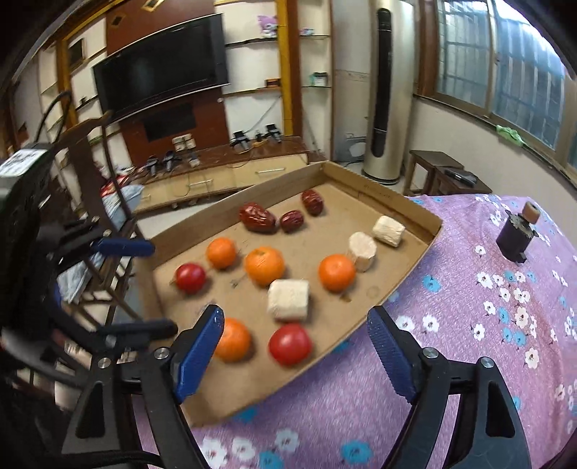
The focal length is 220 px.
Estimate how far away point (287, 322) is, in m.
0.182
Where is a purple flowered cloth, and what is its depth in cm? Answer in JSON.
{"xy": [469, 303], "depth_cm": 18.9}
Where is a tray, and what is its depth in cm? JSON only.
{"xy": [355, 201], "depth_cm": 30.7}
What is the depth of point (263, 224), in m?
0.253
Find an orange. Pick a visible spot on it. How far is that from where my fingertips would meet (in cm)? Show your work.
Where the fingertips would meet: at (296, 309), depth ≈ 12.9 cm
Orange: at (337, 272), depth ≈ 18.9 cm
Forward = object depth - fingertip depth = 18.9 - 12.9 = 6.0 cm
Right of the fingertips ≈ 3.6 cm
Down from the fingertips ≈ -1.6 cm
Distance = √(forward² + right² + down²) = √(6.0² + 3.6² + (-1.6)²) = 7.2 cm
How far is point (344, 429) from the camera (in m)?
0.124
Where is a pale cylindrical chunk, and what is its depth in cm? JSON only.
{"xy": [361, 245], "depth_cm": 21.2}
